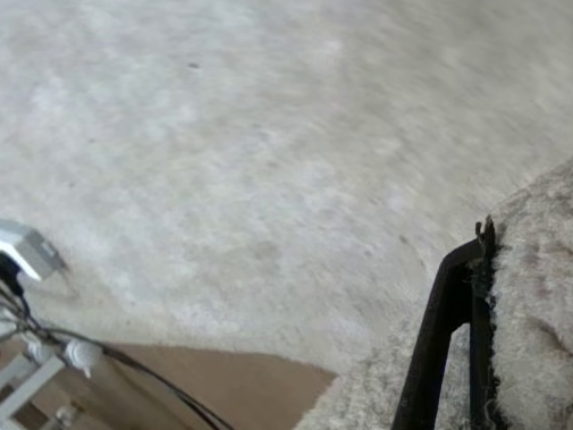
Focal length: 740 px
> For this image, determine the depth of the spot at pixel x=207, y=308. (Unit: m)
0.734
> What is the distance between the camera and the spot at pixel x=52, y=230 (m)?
0.875
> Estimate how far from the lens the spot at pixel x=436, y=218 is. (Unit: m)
0.402
